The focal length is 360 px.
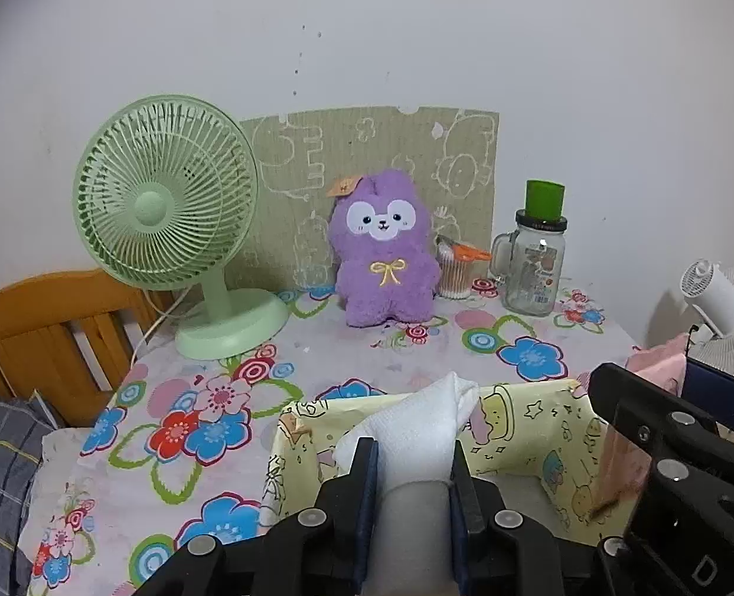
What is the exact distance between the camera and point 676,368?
0.325 feet

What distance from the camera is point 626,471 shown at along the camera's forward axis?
108 millimetres

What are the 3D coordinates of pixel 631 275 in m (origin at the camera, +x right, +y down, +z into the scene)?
(0.539, -0.068, 0.608)

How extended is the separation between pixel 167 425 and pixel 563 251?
531 millimetres

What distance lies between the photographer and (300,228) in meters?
0.56

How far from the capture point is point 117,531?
0.691 feet

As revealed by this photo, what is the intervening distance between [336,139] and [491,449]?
0.46m

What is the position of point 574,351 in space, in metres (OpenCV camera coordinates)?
(0.255, 0.060, 0.393)

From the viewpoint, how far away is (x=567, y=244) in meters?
0.58

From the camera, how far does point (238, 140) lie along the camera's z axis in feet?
1.05

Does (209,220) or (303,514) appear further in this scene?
(209,220)

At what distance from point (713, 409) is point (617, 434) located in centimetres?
4.3

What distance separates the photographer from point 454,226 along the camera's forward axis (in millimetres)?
568

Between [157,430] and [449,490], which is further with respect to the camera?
[157,430]

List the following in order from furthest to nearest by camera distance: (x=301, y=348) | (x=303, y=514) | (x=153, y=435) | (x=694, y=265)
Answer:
(x=694, y=265), (x=301, y=348), (x=153, y=435), (x=303, y=514)

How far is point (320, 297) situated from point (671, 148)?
0.73 metres

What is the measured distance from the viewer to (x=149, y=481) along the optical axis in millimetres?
264

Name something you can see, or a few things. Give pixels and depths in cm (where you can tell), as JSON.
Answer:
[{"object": "wooden chair", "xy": [41, 333]}, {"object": "white rolled towel", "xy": [423, 433], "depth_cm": 10.2}, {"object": "cotton-swab cup", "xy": [455, 274], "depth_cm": 51.4}, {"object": "yellow fabric basket", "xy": [526, 415], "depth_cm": 21.3}, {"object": "glass jar", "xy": [534, 262]}, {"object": "green desk fan", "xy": [171, 238], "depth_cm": 32.7}]
